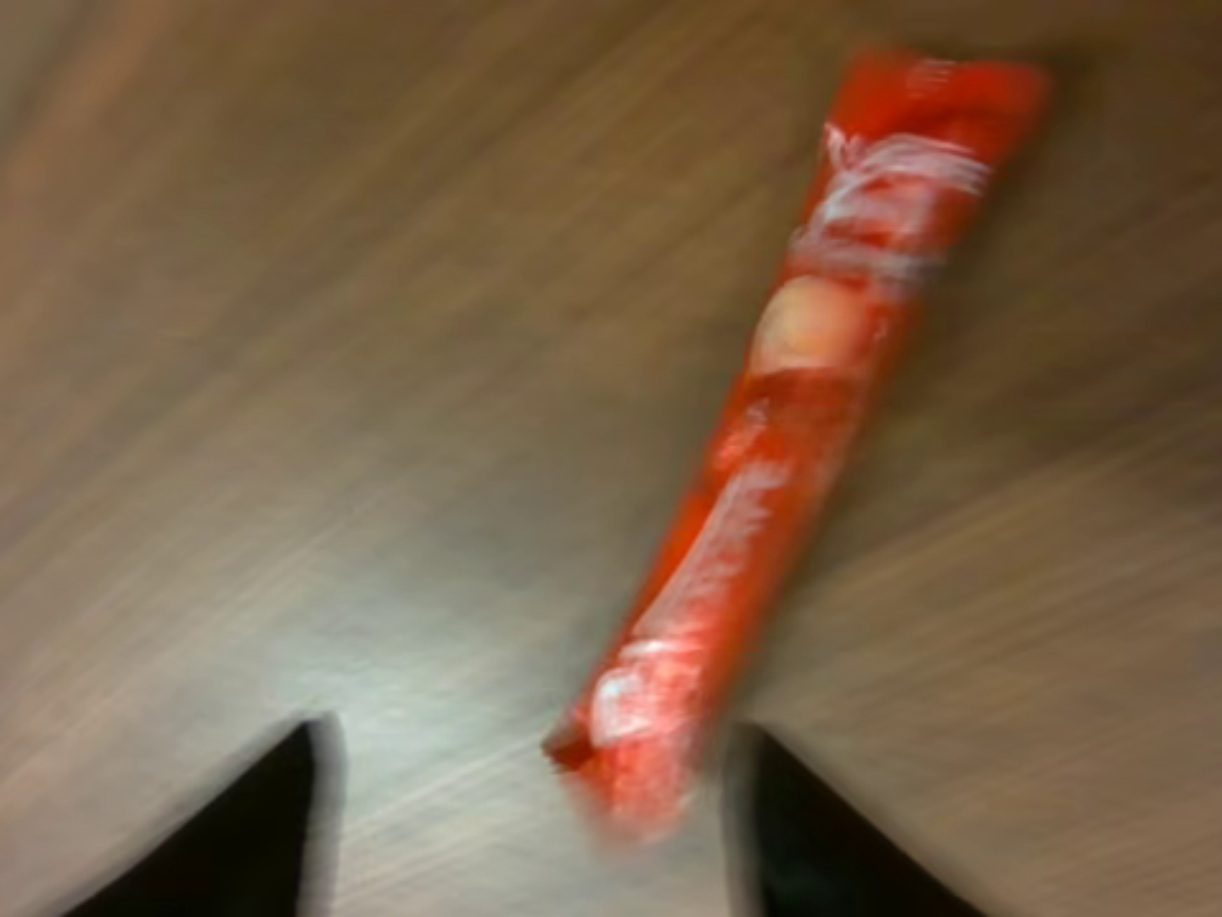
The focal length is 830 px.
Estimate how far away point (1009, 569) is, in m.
0.16
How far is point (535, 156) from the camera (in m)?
0.20
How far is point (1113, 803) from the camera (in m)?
0.15
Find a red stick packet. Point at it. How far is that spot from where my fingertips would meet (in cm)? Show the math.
Where the fingertips would meet: pixel (530, 759), depth ~ 9.5 cm
Red stick packet: pixel (795, 406), depth ~ 15.5 cm
Forward = object depth - fingertip depth = 15.5 - 9.5 = 6.0 cm
Right of the fingertips ~ 5.0 cm
Down from the fingertips ~ -4.4 cm
Straight-line distance = sqrt(forward**2 + right**2 + down**2) = sqrt(6.0**2 + 5.0**2 + (-4.4)**2) = 9.0 cm
